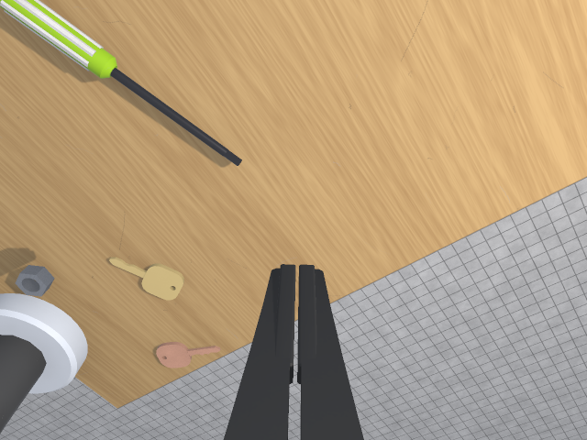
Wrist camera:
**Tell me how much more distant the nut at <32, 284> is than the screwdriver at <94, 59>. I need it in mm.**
86 mm

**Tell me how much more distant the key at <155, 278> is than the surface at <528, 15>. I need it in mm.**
86 mm

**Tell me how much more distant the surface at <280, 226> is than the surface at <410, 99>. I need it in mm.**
43 mm

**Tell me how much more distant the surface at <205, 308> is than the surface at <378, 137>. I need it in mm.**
68 mm

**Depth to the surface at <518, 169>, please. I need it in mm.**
236 mm

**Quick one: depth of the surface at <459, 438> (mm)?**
1832 mm

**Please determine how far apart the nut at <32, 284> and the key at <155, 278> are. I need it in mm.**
91 mm

